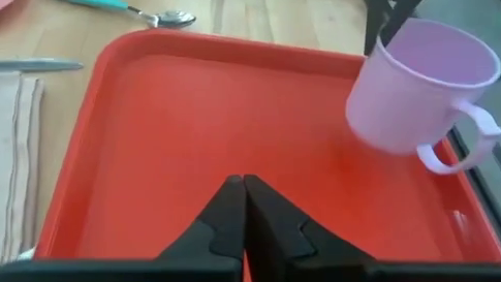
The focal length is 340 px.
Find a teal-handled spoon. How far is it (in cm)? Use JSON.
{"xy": [173, 19], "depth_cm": 39.7}
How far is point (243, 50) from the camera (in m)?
0.377
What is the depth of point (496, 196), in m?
0.304
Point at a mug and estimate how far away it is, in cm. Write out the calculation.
Position in the image: (388, 122)
Endpoints: (410, 153), (460, 30)
Apparent size = sqrt((460 - 410)^2 + (153 - 30)^2) = 133 px
True size ≈ 10.6 cm
Distance = focal length * true size / apparent size = 340 * 10.6 / 133 = 27.1 cm
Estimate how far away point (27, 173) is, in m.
0.260
